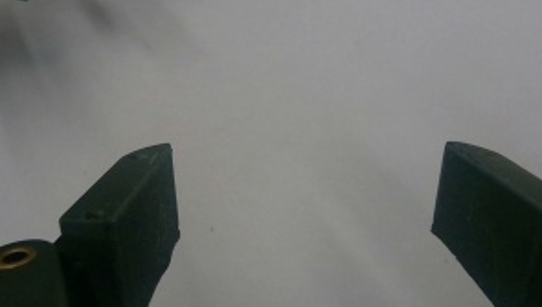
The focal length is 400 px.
- For this image, is the spot at (177, 284) less than 14 inches away from the camera?
(A) Yes (B) No
- A
- Next: the spot at (289, 146) or the spot at (438, 272), which is closer to the camera?
(A) the spot at (438, 272) (B) the spot at (289, 146)
- A
- How far would I have to move to get from the spot at (438, 272) to the spot at (177, 284) in a straight line?
(A) 10.1 inches (B) 1.1 inches (C) 2.2 inches (D) 4.8 inches
- D
